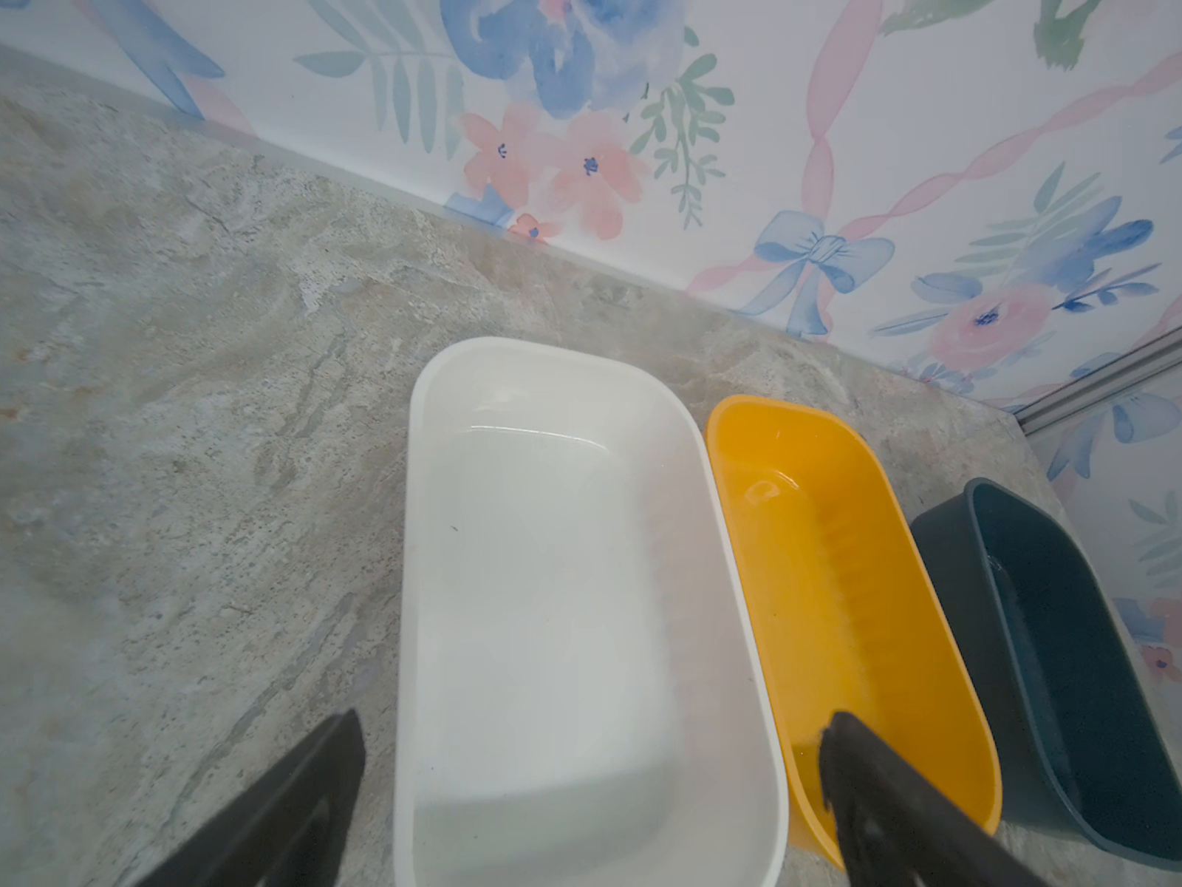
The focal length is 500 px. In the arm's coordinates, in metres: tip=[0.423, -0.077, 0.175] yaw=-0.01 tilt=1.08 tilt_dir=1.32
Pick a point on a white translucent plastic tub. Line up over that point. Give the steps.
White translucent plastic tub: pixel (589, 762)
Going straight down, the gripper lands at: (434, 773)
Offset right in the picture ~ 0.074 m
Offset up in the picture ~ 0.005 m
Picture right, in the arm's axes = (cos(yaw), sin(yaw)) = (cos(-0.01), sin(-0.01)) = (1.000, -0.010)
Picture up, in the arm's axes = (-sin(yaw), cos(yaw)) = (0.010, 1.000)
Move = offset right * picture right + offset up * picture up = 0.074 * (1.000, -0.010) + 0.005 * (0.010, 1.000) = (0.074, 0.004) m
Target = tip + move = (0.423, -0.077) + (0.074, 0.004) = (0.497, -0.073) m
Length of the move = sqrt(0.074**2 + 0.004**2) = 0.074 m
Already lined up (within 0.02 m)? 0.074 >= 0.02, so no
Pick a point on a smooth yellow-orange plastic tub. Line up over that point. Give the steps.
Smooth yellow-orange plastic tub: pixel (855, 644)
Going straight down, the gripper lands at: (434, 773)
Offset right in the picture ~ 0.277 m
Offset up in the picture ~ 0.073 m
Picture right, in the arm's axes = (cos(yaw), sin(yaw)) = (cos(-0.01), sin(-0.01)) = (1.000, -0.010)
Picture up, in the arm's axes = (-sin(yaw), cos(yaw)) = (0.010, 1.000)
Move = offset right * picture right + offset up * picture up = 0.277 * (1.000, -0.010) + 0.073 * (0.010, 1.000) = (0.278, 0.070) m
Target = tip + move = (0.423, -0.077) + (0.278, 0.070) = (0.701, -0.007) m
Length of the move = sqrt(0.278**2 + 0.070**2) = 0.287 m
Already lined up (within 0.02 m)? 0.287 >= 0.02, so no
